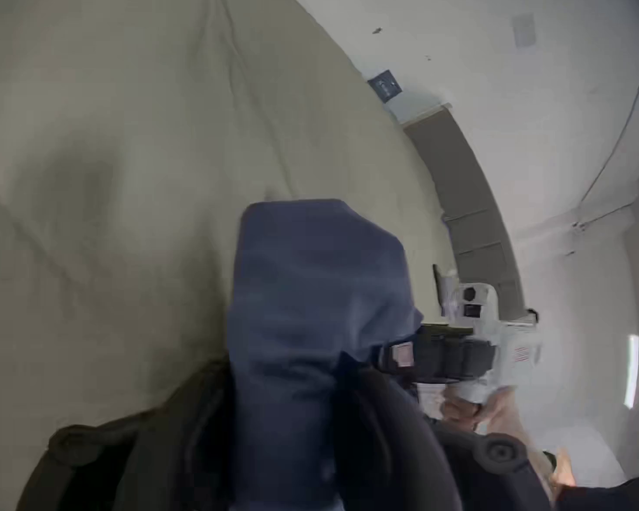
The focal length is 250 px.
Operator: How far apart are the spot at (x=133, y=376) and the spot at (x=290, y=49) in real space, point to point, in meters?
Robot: Estimated: 0.413 m.
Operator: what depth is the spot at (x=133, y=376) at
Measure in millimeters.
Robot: Around 63 mm.
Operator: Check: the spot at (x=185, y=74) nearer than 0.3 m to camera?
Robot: Yep.
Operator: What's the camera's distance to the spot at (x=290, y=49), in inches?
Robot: Roughly 11.1 in from the viewpoint.
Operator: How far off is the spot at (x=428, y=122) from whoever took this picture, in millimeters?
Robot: 1174 mm from the camera.
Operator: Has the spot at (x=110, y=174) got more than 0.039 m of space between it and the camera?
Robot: Yep.
